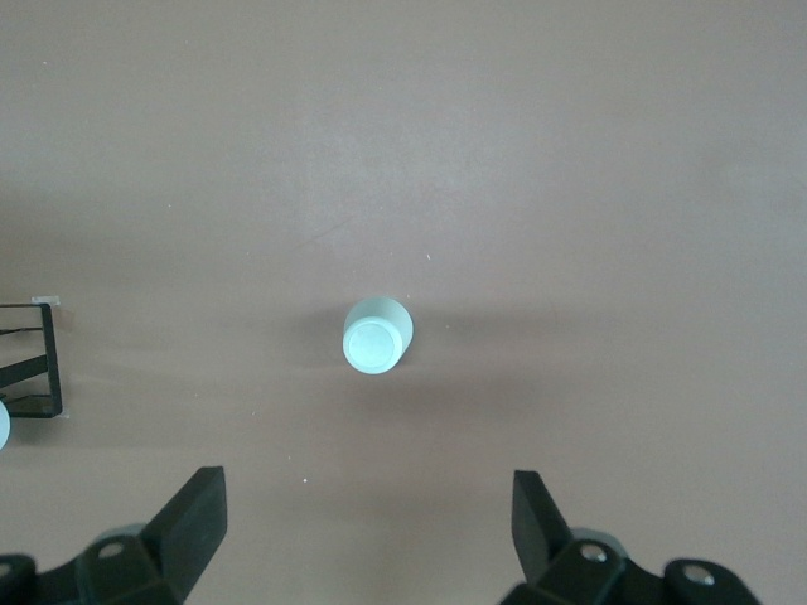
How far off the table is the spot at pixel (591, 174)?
0 mm.
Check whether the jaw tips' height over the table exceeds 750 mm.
Nope.
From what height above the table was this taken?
535 mm.
